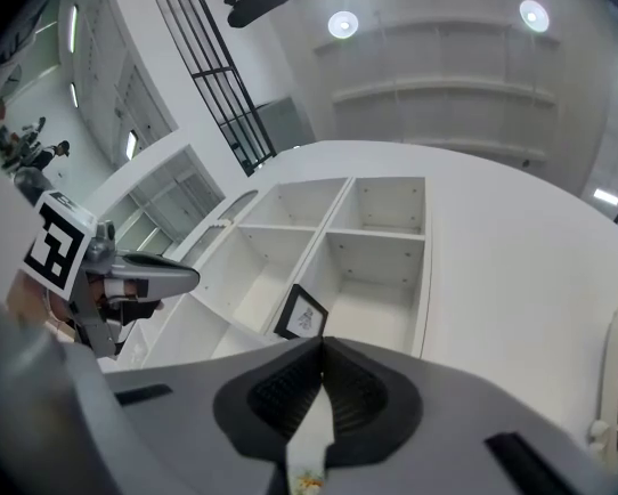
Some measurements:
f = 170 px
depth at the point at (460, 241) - 52.7 centimeters
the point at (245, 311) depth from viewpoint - 70.5 centimeters
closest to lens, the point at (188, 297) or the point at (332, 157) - The point at (188, 297)
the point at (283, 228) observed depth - 57.3 centimeters
